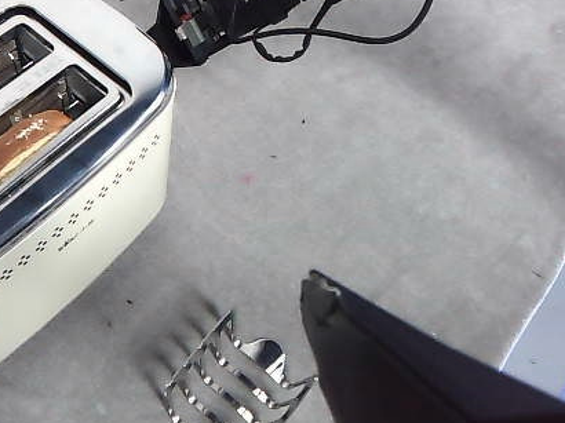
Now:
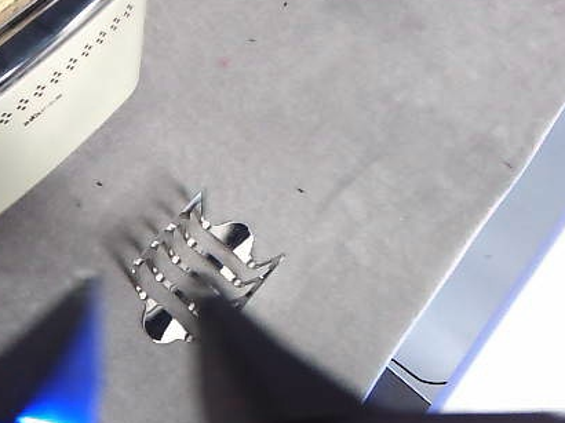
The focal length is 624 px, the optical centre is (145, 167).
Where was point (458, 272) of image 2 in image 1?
hidden
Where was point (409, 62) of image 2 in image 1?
[429, 174]
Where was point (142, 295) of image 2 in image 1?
[175, 419]
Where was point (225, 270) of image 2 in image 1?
[258, 391]
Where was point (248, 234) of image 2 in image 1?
[280, 352]
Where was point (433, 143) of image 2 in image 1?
[460, 255]
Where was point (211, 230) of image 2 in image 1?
[242, 348]
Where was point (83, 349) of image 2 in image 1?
on the gripper
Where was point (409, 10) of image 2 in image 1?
[425, 124]
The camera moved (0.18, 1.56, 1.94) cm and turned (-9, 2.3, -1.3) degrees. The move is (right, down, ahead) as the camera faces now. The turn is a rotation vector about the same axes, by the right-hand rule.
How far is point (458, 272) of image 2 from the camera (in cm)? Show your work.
In image 1: hidden, so can't triangulate
Depth by eye ≈ 50.3 cm
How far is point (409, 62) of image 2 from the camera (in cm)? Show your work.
In image 1: (429, 174)
Lens distortion: small
Without the rotation = (429, 174) rotated by (9, -2.3, 1.3) degrees = (403, 82)
Shift in y = 82 − 62 = 20 px
Pixels from centre = 82 − 167 = -85 px
Depth = (focal length × move down − pixels from centre × move ahead) / shift = (624 × 1.56 − (-85) × 1.94) / 20 = (973.44 − (-164.9)) / 20 = 1138.34 / 20 = 56.9 cm
